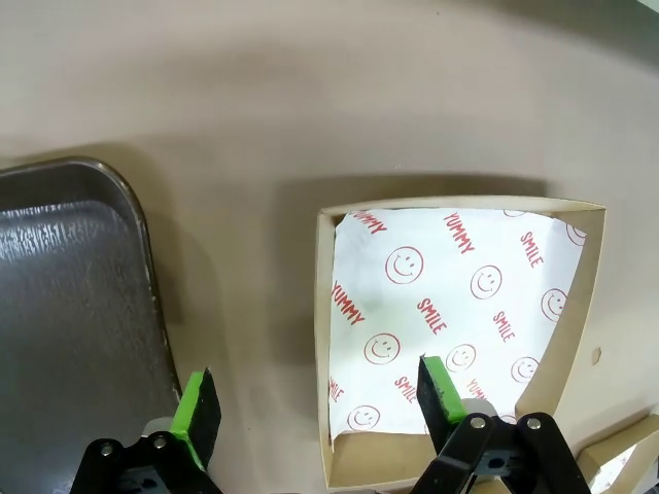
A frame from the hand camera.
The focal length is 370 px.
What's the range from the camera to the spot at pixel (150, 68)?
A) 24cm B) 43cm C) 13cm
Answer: C)
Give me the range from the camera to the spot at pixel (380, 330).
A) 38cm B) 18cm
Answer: B)
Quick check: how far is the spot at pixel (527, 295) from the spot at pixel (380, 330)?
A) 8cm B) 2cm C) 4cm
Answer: A)
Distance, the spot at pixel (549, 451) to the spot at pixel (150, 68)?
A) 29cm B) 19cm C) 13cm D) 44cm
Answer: B)
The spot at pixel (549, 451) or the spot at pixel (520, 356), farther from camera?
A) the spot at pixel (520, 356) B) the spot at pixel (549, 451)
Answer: A)
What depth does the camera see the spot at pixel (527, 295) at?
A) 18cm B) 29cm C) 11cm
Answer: A)
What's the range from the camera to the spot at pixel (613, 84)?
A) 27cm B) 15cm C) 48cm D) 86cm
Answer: B)
